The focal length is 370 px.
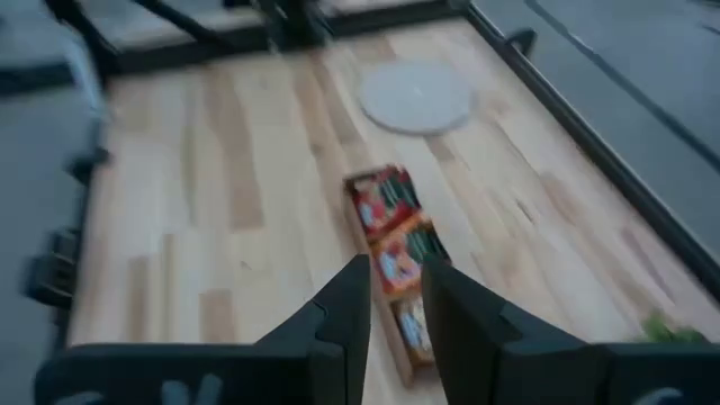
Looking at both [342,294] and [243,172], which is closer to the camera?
[342,294]

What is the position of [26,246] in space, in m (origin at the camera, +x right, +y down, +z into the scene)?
(-0.430, 0.054, 0.464)

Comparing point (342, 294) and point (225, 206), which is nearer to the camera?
point (342, 294)

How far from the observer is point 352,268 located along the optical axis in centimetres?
9.4

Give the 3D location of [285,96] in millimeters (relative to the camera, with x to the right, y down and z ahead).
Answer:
(-134, -190, 638)

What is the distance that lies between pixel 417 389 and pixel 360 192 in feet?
0.745

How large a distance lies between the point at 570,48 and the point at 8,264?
2775mm

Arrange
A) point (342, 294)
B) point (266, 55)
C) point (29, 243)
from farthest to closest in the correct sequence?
1. point (266, 55)
2. point (29, 243)
3. point (342, 294)

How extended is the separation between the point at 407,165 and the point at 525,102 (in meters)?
0.255

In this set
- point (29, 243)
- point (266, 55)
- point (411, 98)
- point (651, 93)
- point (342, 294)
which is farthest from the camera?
point (651, 93)

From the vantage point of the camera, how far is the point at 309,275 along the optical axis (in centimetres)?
44.6

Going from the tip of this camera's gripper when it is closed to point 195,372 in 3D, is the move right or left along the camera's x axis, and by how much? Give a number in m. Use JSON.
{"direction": "left", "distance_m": 0.027}

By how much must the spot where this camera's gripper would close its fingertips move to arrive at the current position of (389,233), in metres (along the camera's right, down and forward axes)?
(0.022, 0.014, 0.312)

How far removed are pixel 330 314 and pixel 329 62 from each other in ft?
2.270

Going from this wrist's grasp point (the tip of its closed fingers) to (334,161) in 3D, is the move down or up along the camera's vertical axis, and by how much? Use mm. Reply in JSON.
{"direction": "up", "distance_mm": 84}

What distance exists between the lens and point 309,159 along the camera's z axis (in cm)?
55.3

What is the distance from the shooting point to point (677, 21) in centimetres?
237.9

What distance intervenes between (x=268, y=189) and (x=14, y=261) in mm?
322

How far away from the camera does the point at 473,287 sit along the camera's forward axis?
0.083m

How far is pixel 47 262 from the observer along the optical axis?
0.404 m

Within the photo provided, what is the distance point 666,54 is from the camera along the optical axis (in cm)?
218.7

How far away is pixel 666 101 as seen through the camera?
1959 mm

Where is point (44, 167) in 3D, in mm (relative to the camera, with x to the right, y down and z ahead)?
(-480, -57, 548)

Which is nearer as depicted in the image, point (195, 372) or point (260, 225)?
point (195, 372)

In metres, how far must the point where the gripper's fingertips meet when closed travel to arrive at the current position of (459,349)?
0.036

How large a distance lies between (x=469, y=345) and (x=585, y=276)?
45.3cm

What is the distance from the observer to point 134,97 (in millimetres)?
641
